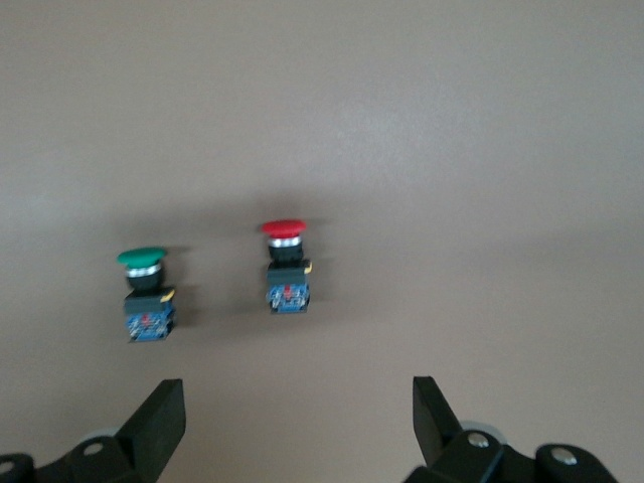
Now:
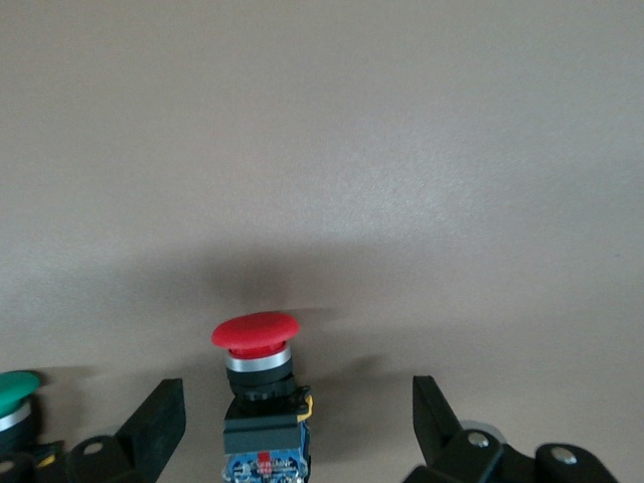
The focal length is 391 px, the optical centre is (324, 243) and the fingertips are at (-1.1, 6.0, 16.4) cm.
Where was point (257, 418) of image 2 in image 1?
[284, 269]
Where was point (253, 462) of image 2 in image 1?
[281, 290]
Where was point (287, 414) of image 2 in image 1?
[299, 268]
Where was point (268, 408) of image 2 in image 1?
[289, 264]
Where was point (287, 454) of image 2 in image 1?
[299, 287]
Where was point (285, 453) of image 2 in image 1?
[298, 286]
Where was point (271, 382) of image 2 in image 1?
[291, 253]
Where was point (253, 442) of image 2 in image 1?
[282, 280]
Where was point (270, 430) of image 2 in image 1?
[290, 275]
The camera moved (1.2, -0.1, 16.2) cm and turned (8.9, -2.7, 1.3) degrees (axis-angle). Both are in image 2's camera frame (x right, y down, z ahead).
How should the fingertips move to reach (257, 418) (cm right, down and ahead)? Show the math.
Same point in image 1: (284, 269)
Lens distortion: small
With the camera's turn undone = (284, 269) rotated by (-8.9, 2.7, -1.3) degrees = (303, 332)
Shift in y = 332 − 418 = -86 px
Pixels from centre = 332 − 243 = 89 px
Depth = (focal length × move down − pixels from centre × move ahead) ÷ shift = (391 × (-0.1) − 89 × 16.2) ÷ (-86) = (-39.1 − 1441.8) ÷ (-86) = -1480.9 ÷ (-86) = 17.2 cm
Right of the camera = (x − centre x) × depth ÷ focal length = (257 − 324) × 17.2 ÷ 391 = -2.9 cm
Down from the camera = (y − centre y) × depth ÷ focal length = (418 − 243) × 17.2 ÷ 391 = 7.7 cm
From the fingertips = (right, down, depth) − fingertips = (-2.9, 7.7, 17.2) − (-1.1, 6.0, 16.4) = (-1.8, 1.7, 0.8) cm
Between the fingers? no
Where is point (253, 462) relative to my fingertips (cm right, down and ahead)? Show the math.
Same point in image 1: (281, 290)
Lens distortion: small
With the camera's turn undone = (281, 290) rotated by (-8.9, 2.7, -1.3) degrees = (300, 354)
Shift in y = 354 − 462 = -108 px
Pixels from centre = 354 − 243 = 111 px
Depth = (focal length × move down − pixels from centre × move ahead) ÷ shift = (391 × (-0.1) − 111 × 16.2) ÷ (-108) = (-39.1 − 1798.2) ÷ (-108) = -1837.3 ÷ (-108) = 17.0 cm
Right of the camera = (x − centre x) × depth ÷ focal length = (253 − 324) × 17.0 ÷ 391 = -3.1 cm
Down from the camera = (y − centre y) × depth ÷ focal length = (462 − 243) × 17.0 ÷ 391 = 9.5 cm
From the fingertips = (right, down, depth) − fingertips = (-3.1, 9.5, 17.0) − (-1.1, 6.0, 16.4) = (-2.0, 3.5, 0.6) cm
Between the fingers? no
